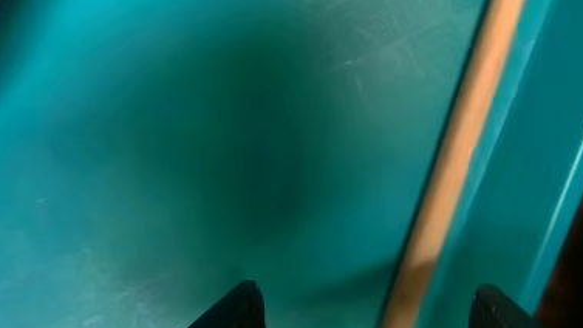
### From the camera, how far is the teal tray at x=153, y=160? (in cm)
The camera is 11.0 centimeters from the teal tray at x=153, y=160.

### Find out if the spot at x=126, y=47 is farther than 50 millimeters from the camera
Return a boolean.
true

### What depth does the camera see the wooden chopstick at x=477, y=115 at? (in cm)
The depth is 10.5 centimeters.

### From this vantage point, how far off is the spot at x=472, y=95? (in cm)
It's 10.5 centimeters away.

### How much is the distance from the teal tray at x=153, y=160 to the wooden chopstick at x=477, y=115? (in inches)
2.7 inches

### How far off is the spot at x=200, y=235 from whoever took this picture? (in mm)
About 113 millimeters from the camera.

